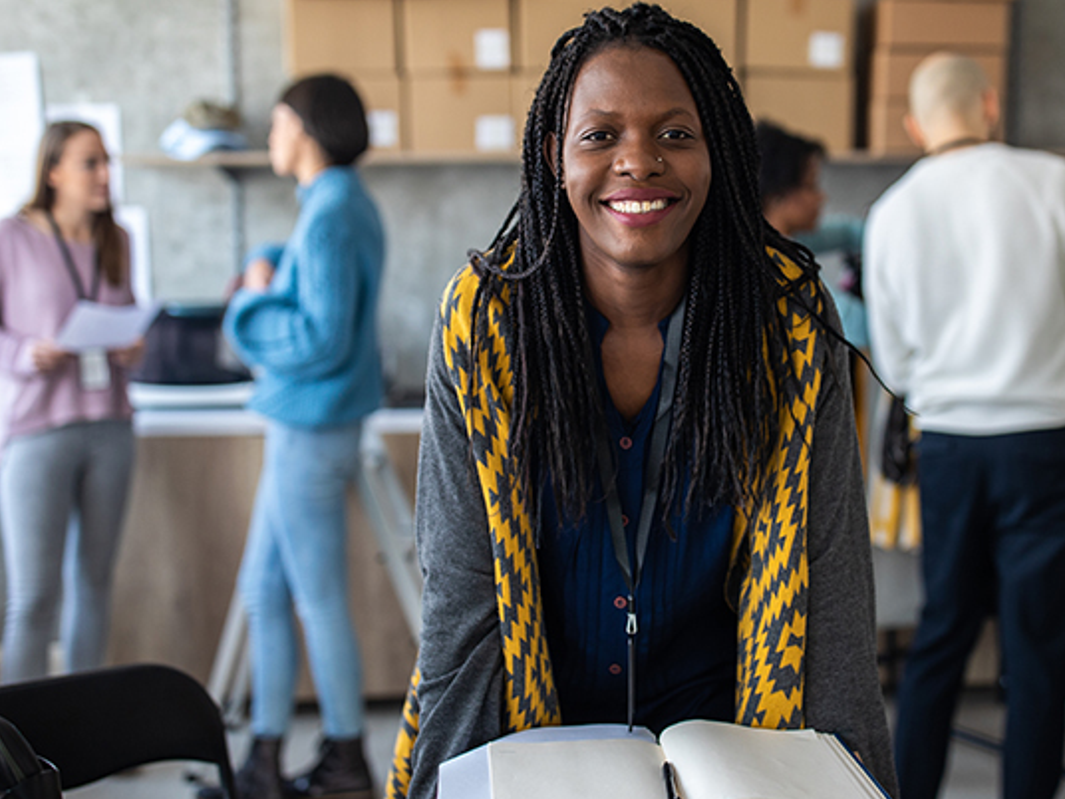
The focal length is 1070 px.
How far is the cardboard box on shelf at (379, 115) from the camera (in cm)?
337.7
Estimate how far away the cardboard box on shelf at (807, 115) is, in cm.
344.9
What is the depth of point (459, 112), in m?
3.383
